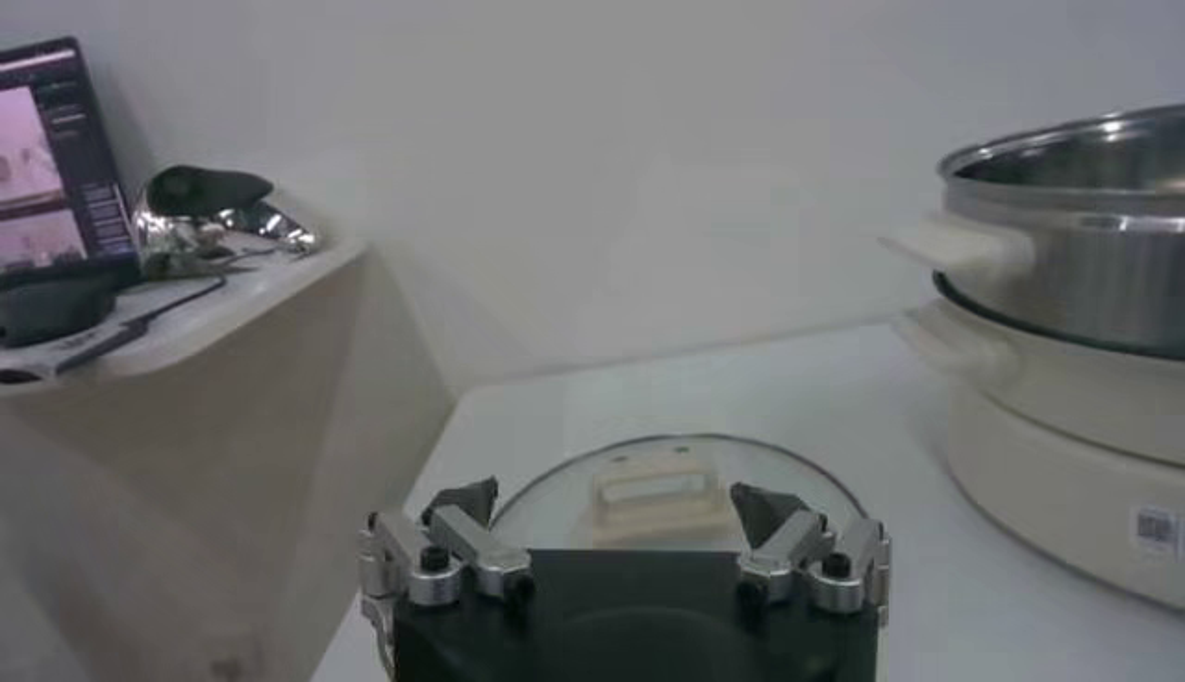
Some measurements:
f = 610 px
**Determine the length of the handle at <965, 351>.
a) 0.336 m
b) 0.077 m
c) 0.161 m
d) 0.037 m**
b)

**Compare the lid at <636, 495> with the handle at <965, 351>: which one is closer to the camera?
a) the handle
b) the lid**
a)

